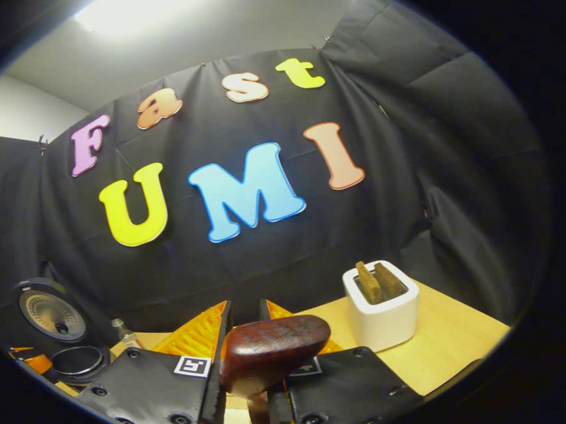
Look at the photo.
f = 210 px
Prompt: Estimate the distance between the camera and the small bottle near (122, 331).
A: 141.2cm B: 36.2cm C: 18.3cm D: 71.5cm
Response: B

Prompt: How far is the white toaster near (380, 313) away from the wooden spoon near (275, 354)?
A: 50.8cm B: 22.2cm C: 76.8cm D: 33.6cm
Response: D

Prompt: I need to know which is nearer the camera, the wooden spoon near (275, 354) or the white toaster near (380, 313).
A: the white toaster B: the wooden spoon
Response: B

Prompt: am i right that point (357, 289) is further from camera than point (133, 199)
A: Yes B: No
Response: B

